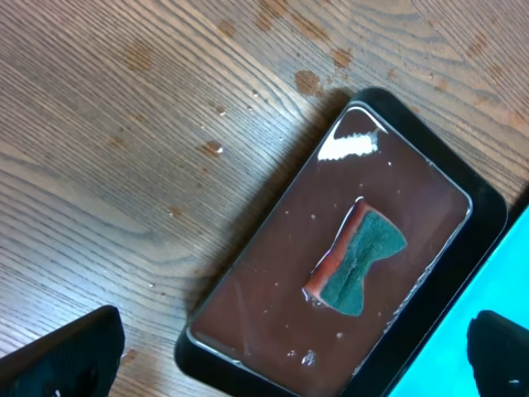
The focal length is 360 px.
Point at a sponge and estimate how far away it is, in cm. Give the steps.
Position in the image: (369, 240)
Endpoints: (326, 305), (385, 218)
Size in the image = √((385 − 326)² + (305 − 218)²) = 105 px
Actual size ≈ 9.1 cm
Distance from the camera = focal length × actual size ÷ size in the image = 360 × 9.1 ÷ 105 = 31.2 cm
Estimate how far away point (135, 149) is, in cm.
27.7
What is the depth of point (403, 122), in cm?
31.3
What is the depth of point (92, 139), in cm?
26.9
